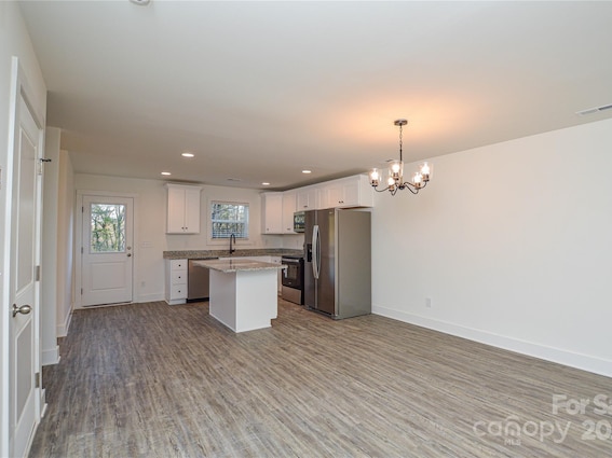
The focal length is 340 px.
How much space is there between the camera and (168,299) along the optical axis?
6490 millimetres

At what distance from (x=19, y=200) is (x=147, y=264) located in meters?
5.12

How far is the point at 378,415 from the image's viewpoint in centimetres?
248

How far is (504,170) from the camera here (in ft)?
12.7

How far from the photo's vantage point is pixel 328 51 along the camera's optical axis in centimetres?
202

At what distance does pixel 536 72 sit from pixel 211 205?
20.6 feet

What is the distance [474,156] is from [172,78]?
3566mm

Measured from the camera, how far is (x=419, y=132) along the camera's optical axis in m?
3.51

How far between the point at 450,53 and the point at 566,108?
5.24 feet

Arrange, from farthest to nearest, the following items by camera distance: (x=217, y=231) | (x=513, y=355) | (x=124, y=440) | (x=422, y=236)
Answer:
1. (x=217, y=231)
2. (x=422, y=236)
3. (x=513, y=355)
4. (x=124, y=440)

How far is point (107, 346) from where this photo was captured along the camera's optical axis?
405 cm

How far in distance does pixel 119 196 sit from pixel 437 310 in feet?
19.3

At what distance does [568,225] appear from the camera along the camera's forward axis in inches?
132

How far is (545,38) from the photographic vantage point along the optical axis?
1840mm

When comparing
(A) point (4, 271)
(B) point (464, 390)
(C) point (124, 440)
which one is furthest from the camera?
(B) point (464, 390)

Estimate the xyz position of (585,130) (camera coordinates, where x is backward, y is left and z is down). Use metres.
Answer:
(-3.23, -2.78, -0.97)

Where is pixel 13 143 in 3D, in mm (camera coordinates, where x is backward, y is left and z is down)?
(-1645, 1383, -404)

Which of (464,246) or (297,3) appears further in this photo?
(464,246)

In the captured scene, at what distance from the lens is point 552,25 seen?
68.0 inches

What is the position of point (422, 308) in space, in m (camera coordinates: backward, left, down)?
(-4.83, -1.70, 1.16)

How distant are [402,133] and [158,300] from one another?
5645mm

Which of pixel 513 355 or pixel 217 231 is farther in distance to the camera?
pixel 217 231

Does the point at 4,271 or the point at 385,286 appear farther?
the point at 385,286
